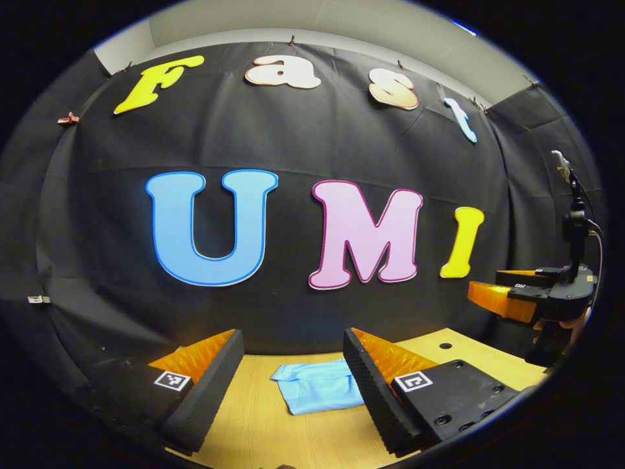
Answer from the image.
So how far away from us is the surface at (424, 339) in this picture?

roughly 0.646 metres

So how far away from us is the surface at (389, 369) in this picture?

roughly 0.077 metres

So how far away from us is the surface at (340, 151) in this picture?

roughly 0.515 metres

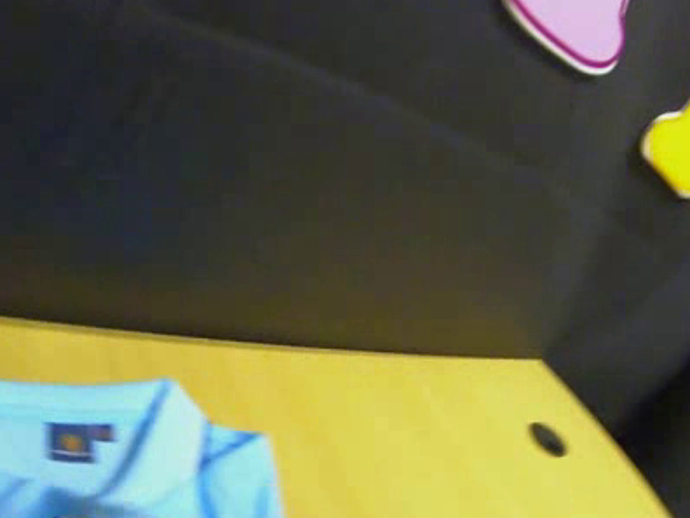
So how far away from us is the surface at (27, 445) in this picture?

roughly 0.240 metres

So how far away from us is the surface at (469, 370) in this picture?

roughly 0.536 metres

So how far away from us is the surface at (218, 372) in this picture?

roughly 0.370 metres

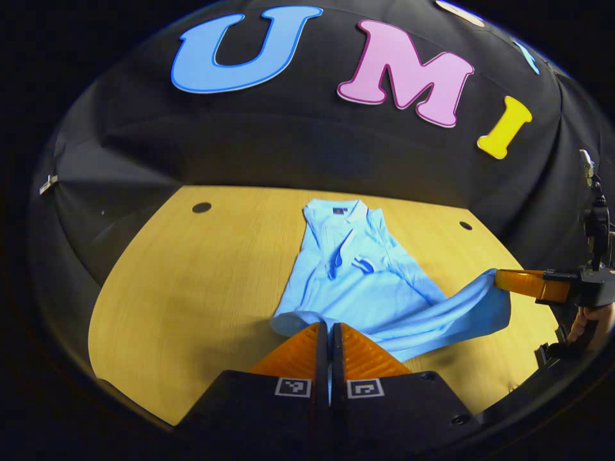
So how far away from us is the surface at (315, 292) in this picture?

roughly 0.310 metres

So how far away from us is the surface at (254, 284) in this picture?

roughly 0.318 metres

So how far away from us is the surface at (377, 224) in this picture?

roughly 0.471 metres

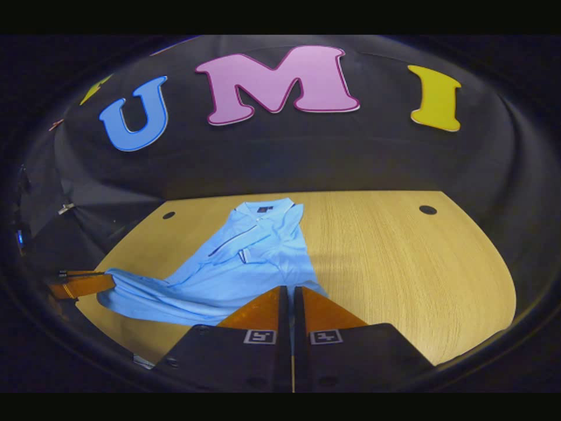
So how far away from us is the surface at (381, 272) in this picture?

roughly 0.276 metres

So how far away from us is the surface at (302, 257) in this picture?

roughly 0.344 metres

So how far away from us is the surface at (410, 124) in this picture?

roughly 0.324 metres

